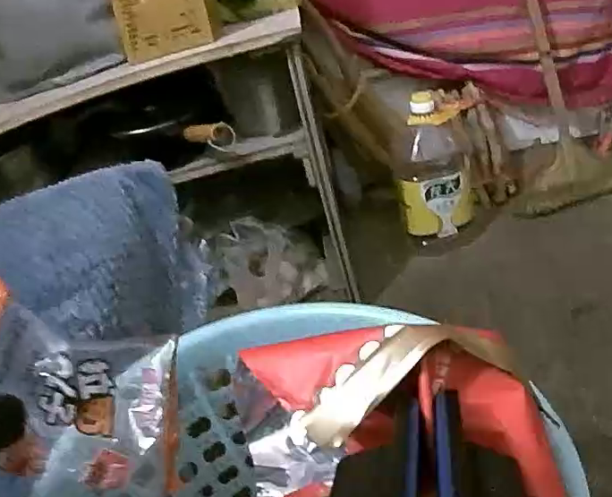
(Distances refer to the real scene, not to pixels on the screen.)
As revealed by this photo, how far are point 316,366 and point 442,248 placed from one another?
1.075 m

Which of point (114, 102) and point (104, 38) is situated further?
point (114, 102)

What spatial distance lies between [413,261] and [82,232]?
0.814 m

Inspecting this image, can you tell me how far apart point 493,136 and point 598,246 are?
0.361 meters

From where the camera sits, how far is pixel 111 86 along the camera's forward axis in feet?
2.575

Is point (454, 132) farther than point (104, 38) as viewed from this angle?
Yes

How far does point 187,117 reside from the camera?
89.5 centimetres

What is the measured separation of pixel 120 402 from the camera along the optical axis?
27.6 centimetres

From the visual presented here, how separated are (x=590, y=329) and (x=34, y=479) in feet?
2.958

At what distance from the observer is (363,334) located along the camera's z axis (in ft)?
0.410

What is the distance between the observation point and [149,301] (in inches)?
17.45

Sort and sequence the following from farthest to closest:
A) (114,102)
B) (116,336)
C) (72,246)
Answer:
(114,102) > (72,246) > (116,336)

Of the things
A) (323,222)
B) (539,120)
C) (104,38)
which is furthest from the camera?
(539,120)

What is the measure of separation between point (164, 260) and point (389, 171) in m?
0.745

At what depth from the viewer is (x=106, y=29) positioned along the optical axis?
2.739 ft

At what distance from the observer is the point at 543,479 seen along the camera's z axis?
0.101 metres

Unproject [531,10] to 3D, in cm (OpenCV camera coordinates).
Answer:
(50.0, -56.3, 111.9)

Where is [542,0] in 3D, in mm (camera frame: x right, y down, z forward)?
(535, -600, 1129)

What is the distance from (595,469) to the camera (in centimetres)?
66.5

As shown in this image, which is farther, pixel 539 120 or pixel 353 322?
pixel 539 120

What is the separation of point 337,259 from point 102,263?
24.14 inches

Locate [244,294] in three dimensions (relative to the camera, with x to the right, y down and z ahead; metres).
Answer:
(-0.121, 0.087, 1.071)

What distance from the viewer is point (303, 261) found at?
1124mm
